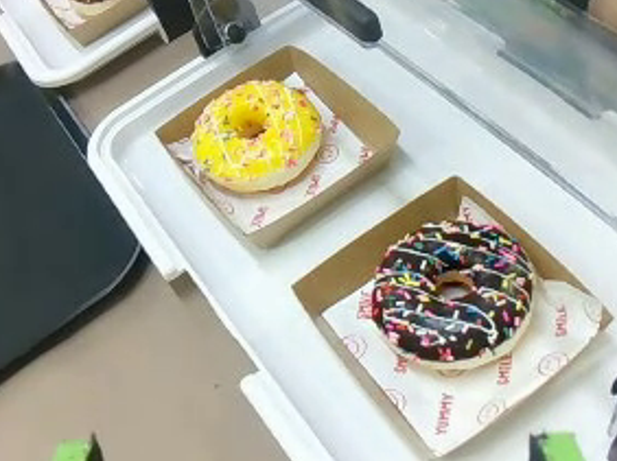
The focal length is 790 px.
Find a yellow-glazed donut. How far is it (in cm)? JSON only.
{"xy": [257, 134], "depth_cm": 57.4}
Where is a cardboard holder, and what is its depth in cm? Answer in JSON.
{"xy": [379, 134], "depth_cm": 53.7}
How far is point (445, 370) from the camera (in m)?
0.420
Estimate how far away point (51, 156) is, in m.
0.655
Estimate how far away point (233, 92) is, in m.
0.579
